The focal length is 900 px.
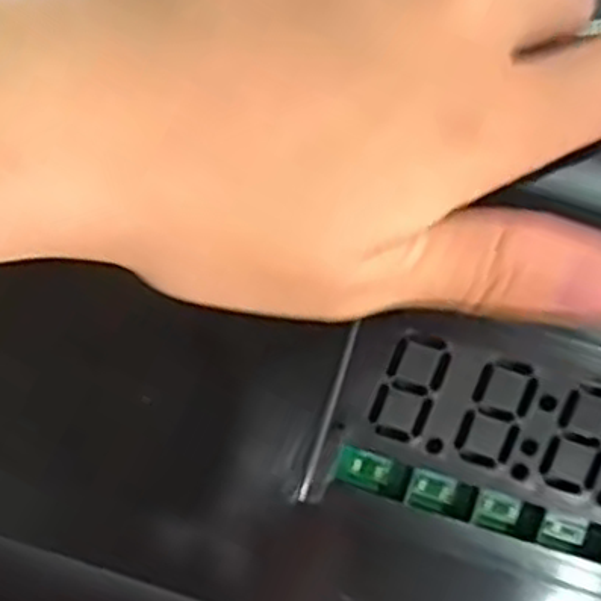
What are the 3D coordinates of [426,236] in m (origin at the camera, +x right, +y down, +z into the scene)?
(0.024, -0.013, 0.185)

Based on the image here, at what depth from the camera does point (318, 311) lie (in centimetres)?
18.5

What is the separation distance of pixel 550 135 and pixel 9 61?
108mm

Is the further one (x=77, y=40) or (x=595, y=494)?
(x=595, y=494)

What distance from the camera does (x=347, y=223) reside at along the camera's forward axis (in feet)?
0.574

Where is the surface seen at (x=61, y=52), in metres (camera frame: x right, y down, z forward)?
(-0.042, -0.044, 0.157)

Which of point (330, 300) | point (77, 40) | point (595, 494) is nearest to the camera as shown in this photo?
point (77, 40)

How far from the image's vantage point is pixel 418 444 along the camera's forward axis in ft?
0.680

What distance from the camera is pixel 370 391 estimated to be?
0.206m

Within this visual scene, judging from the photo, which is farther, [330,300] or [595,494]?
[595,494]

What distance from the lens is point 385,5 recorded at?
6.92 inches

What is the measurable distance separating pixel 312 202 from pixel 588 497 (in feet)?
0.308

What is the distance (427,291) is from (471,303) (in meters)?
0.011

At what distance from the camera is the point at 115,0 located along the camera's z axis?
0.164 metres

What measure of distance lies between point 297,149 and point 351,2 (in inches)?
1.20

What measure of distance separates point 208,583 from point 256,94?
110 millimetres

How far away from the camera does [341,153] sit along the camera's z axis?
171mm

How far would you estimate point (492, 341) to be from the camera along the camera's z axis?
20.8 centimetres

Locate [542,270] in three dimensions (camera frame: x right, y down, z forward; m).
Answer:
(0.048, -0.006, 0.190)

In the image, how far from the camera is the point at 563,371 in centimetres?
20.8

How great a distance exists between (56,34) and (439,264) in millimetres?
86

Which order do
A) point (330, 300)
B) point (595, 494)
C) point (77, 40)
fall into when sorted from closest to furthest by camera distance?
point (77, 40) → point (330, 300) → point (595, 494)
